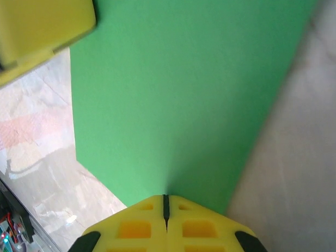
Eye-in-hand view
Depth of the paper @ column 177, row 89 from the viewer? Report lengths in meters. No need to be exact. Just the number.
0.07
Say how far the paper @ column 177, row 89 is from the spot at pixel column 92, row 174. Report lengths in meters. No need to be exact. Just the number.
0.09
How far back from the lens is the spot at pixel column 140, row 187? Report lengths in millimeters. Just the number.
105
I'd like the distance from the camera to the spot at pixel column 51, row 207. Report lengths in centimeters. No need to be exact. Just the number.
23
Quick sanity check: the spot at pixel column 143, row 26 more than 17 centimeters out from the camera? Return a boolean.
False
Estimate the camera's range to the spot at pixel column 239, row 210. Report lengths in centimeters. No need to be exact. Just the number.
7
